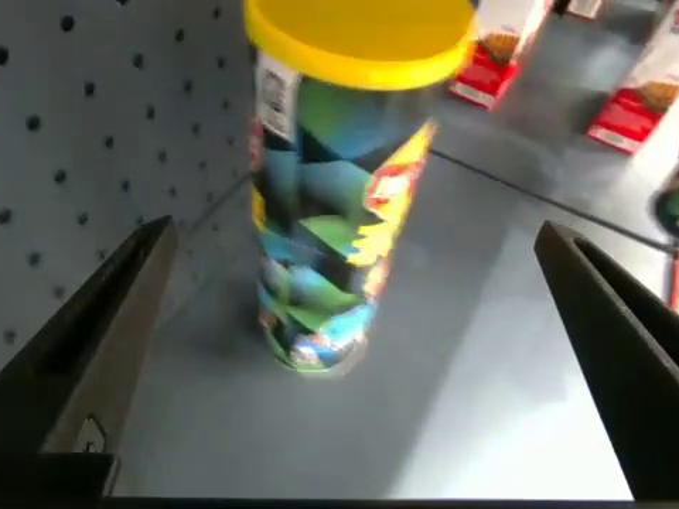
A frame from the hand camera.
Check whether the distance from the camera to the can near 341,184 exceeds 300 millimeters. No
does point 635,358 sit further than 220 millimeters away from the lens No
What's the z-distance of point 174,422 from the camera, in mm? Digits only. 240
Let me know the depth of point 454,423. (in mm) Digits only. 261
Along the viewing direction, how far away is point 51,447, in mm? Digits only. 64
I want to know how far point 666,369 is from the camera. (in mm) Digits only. 82
